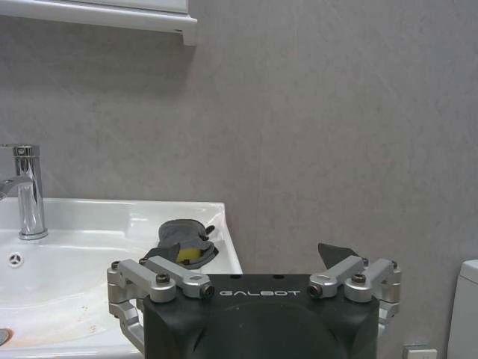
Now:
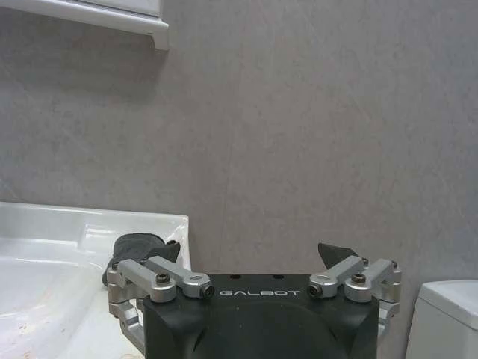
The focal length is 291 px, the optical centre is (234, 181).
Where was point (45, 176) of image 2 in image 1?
[90, 173]
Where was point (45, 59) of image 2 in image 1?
[85, 64]
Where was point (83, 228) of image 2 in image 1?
[128, 218]
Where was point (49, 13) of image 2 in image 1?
[88, 20]
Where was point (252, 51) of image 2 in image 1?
[275, 39]
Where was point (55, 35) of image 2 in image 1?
[93, 41]
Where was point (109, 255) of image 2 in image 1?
[155, 240]
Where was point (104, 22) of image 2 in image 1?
[138, 24]
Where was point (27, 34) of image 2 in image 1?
[68, 42]
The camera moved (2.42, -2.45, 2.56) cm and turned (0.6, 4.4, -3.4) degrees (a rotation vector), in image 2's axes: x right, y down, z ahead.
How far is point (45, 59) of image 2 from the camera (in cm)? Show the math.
Match in image 1: (85, 64)
Lens distortion: small
Corrected for the turn = (85, 64) rotated by (-0.6, -4.4, 3.4) degrees = (64, 53)
Shift in x = 64 - 45 = 19 px
Pixels from centre = 64 - 234 = -170 px
Depth = (focal length * move right - pixels from centre * move ahead) / shift = (291 * 2.42 - (-170) * 2.56) / 19 = (704.22 - (-435.2)) / 19 = 1139.42 / 19 = 60.0 cm
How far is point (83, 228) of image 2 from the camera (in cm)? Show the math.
Match in image 1: (128, 218)
Lens distortion: small
Corrected for the turn = (128, 218) rotated by (-0.6, -4.4, 3.4) degrees = (100, 215)
Shift in x = 100 - 83 = 17 px
Pixels from centre = 100 - 234 = -134 px
Depth = (focal length * move right - pixels from centre * move ahead) / shift = (291 * 2.42 - (-134) * 2.56) / 17 = (704.22 - (-343.04)) / 17 = 1047.26 / 17 = 61.6 cm
